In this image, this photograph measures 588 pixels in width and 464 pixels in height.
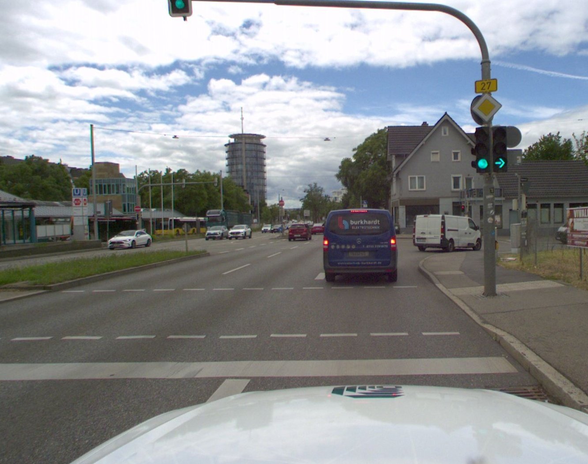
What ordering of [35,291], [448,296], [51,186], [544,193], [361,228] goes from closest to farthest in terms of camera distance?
1. [448,296]
2. [361,228]
3. [35,291]
4. [544,193]
5. [51,186]

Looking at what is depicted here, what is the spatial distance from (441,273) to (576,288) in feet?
12.3

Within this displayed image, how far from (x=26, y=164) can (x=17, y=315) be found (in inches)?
3466

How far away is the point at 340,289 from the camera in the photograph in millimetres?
9601

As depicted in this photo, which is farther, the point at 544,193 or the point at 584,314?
the point at 544,193

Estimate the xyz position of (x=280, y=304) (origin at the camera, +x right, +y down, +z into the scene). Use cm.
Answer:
(-17, 136, 825)

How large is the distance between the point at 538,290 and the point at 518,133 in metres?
3.06

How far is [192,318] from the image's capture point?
7.30 metres

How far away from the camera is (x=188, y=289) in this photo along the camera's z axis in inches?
422

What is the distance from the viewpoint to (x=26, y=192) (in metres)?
81.0

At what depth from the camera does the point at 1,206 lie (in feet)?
106

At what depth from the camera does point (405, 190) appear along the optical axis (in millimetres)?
42241

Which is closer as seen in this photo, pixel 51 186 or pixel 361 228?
pixel 361 228

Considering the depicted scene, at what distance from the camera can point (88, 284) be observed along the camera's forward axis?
12178 mm

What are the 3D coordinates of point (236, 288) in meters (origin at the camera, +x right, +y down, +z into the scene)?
(-1.27, 1.34, 10.68)

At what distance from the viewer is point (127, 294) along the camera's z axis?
10.3 metres

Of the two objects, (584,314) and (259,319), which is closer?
(584,314)

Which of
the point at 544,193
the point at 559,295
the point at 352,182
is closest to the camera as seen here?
the point at 559,295

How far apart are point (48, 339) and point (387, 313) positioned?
4882 mm

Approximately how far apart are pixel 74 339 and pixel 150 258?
10.7 meters

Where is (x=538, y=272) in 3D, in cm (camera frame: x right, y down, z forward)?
(617, 100, 993)

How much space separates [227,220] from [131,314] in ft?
188

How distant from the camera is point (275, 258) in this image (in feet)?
61.4
